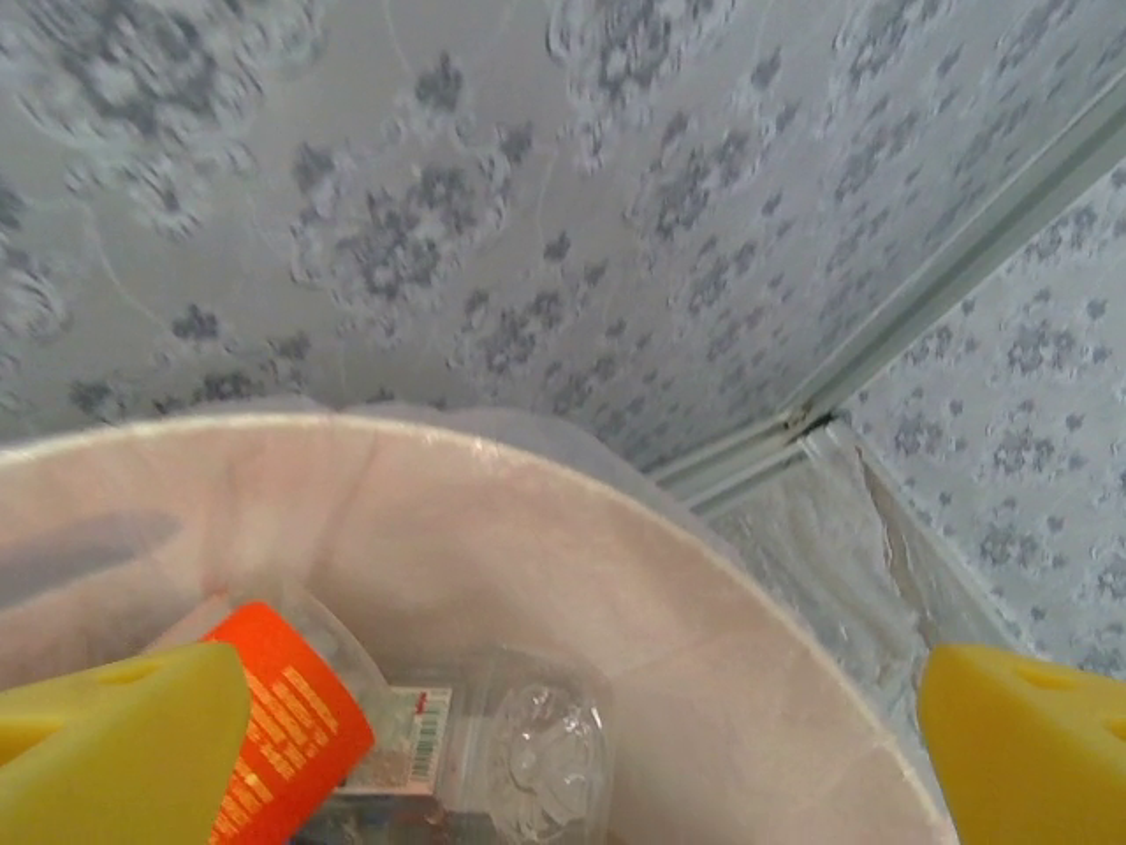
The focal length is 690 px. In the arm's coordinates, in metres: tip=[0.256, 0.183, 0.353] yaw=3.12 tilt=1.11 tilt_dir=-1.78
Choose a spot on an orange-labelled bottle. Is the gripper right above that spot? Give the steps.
Orange-labelled bottle: at (291, 722)
Where the gripper would land: (428, 801)
Offset right in the picture ≈ -0.038 m
Offset up in the picture ≈ 0.010 m
Picture right, in the arm's axes = (cos(yaw), sin(yaw)) = (cos(3.12), sin(3.12)) = (-1.000, 0.022)
Picture up, in the arm's axes = (-sin(yaw), cos(yaw)) = (-0.022, -1.000)
Move = offset right × picture right + offset up × picture up = -0.038 × (-1.000, 0.022) + 0.010 × (-0.022, -1.000) = (0.038, -0.011) m
Goal = tip + move = (0.256, 0.183) + (0.038, -0.011) = (0.294, 0.172) m
Distance to move = √(0.038² + (-0.011)²) = 0.040 m
Lined up (within 0.02 m)? 0.040 ≥ 0.02, so no
